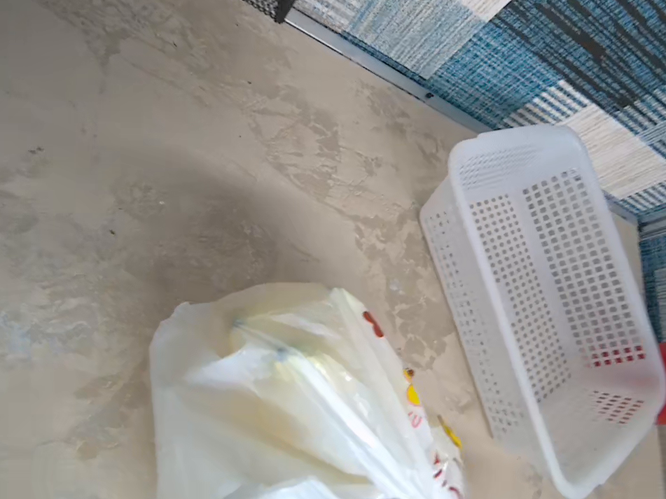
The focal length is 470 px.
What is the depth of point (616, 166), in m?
0.795
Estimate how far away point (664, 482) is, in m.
0.797
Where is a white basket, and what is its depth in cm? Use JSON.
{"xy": [517, 220], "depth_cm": 66.9}
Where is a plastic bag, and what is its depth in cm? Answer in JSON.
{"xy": [293, 427], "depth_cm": 24.5}
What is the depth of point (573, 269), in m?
0.651
